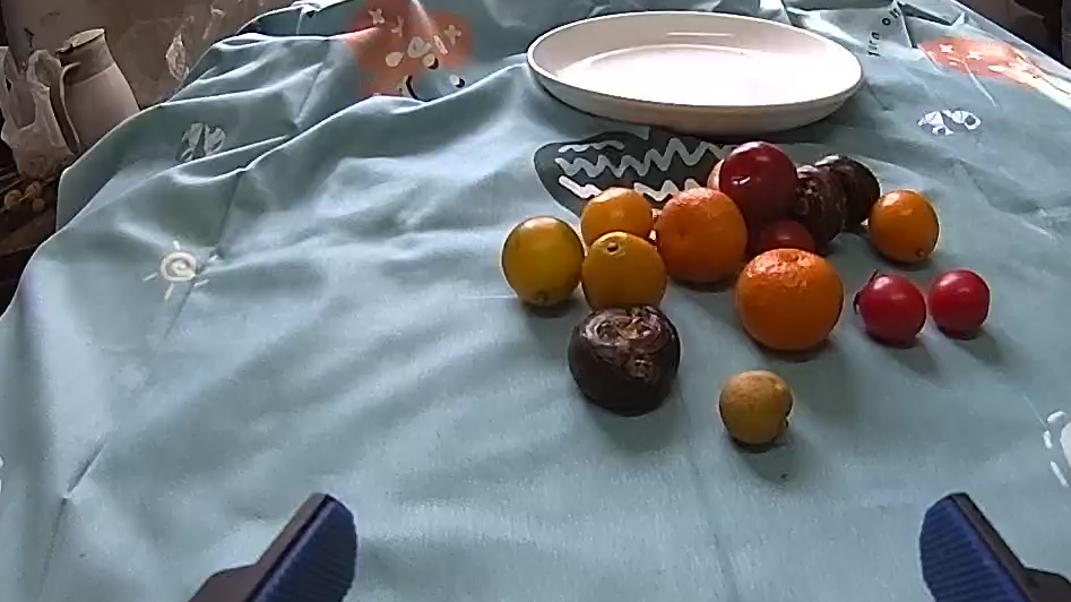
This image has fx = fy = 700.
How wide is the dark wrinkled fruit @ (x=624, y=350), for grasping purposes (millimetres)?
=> about 42 millimetres
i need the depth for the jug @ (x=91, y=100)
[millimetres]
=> about 785 millimetres
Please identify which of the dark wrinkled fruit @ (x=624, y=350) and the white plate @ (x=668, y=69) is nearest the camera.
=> the dark wrinkled fruit
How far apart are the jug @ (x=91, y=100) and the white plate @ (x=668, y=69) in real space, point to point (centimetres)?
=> about 89.5 centimetres
